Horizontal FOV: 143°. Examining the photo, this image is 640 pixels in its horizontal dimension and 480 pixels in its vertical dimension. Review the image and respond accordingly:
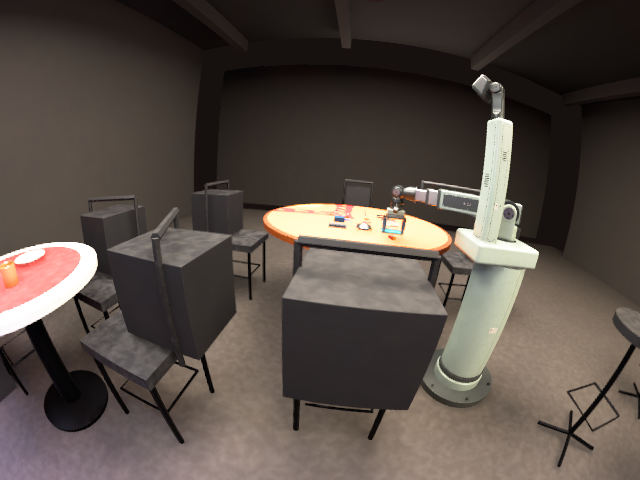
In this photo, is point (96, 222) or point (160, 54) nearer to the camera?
point (96, 222)

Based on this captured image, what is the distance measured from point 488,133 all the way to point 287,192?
17.755 ft

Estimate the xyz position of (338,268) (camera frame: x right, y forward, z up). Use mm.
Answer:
(49, 675, -76)

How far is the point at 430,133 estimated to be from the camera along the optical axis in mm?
5122

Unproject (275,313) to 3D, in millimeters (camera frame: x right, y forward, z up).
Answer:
(-334, 1849, -551)

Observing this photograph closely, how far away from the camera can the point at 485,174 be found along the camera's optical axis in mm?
875

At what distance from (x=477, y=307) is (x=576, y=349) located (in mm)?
1607

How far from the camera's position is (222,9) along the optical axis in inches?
94.41

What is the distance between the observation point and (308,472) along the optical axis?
2.368 ft

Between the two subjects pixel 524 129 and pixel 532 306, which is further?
pixel 524 129

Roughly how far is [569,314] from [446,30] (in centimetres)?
405.0

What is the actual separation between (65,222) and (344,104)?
5.59 metres

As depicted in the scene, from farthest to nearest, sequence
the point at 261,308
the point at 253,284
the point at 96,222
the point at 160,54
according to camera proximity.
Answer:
the point at 160,54
the point at 253,284
the point at 261,308
the point at 96,222

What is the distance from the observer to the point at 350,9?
248.9 cm

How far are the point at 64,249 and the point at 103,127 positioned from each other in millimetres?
2532

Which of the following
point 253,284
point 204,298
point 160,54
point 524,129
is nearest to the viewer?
point 204,298

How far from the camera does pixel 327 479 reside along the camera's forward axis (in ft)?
2.27

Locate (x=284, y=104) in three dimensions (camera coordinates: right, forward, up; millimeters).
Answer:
(-832, 5389, 3174)

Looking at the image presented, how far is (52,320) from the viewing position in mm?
1143

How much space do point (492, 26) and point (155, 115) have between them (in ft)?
16.67

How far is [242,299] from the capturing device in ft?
6.52

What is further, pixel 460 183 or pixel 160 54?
pixel 460 183

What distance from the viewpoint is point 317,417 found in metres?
1.01
